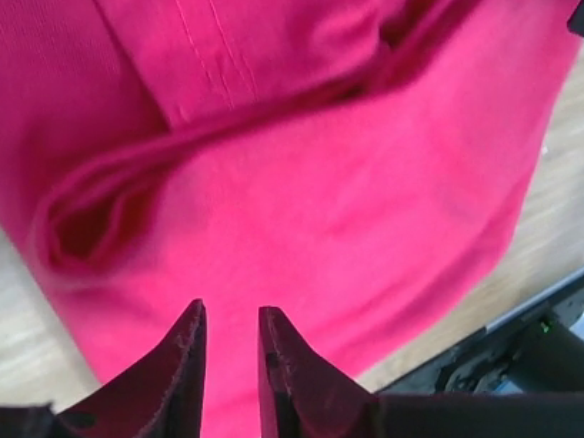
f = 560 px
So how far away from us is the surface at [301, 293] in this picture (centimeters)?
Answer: About 21.8 cm.
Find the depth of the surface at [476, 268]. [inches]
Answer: About 12.1 in.
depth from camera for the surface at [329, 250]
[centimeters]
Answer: About 21.0 cm.
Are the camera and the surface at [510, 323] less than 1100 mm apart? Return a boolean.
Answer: True
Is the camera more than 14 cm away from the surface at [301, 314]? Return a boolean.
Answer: True
